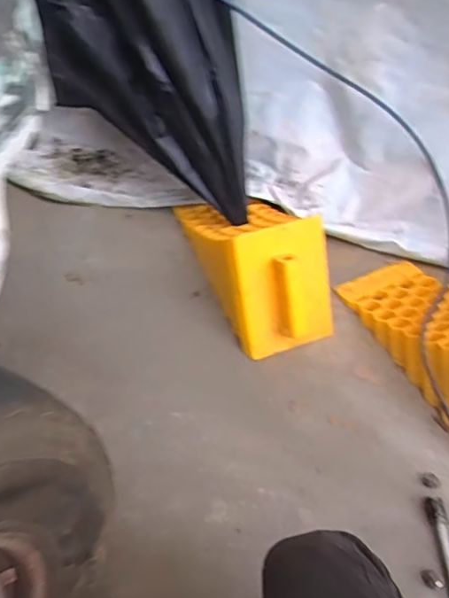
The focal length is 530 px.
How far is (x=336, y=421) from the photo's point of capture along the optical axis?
37.36 inches

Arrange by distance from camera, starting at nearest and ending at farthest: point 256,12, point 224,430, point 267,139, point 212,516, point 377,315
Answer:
point 212,516 < point 224,430 < point 377,315 < point 256,12 < point 267,139

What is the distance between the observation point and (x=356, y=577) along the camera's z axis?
53.8 cm

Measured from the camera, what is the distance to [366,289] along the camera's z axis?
112.9cm

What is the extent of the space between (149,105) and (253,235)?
1.103ft

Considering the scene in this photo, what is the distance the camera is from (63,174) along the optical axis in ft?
4.298

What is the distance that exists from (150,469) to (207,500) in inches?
4.13

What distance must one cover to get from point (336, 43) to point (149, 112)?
42.7cm

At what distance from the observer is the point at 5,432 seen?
386 mm

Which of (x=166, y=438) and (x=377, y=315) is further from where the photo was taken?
(x=377, y=315)

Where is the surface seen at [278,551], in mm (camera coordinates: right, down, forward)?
(60, 281, 584)

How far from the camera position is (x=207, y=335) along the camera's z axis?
102.5cm

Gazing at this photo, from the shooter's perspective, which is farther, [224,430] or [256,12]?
[256,12]

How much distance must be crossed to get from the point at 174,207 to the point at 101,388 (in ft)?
1.596

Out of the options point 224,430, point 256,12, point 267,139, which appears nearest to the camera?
point 224,430

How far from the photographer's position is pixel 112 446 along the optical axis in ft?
2.866

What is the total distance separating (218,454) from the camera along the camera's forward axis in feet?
2.930

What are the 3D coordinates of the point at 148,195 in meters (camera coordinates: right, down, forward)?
(-0.182, -0.247, 1.256)

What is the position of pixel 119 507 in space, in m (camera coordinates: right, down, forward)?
(-0.163, 0.325, 0.820)

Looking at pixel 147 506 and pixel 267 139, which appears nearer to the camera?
pixel 147 506

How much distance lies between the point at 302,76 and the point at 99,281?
0.634 metres

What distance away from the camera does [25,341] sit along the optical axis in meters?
1.023

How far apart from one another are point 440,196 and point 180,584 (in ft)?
3.034
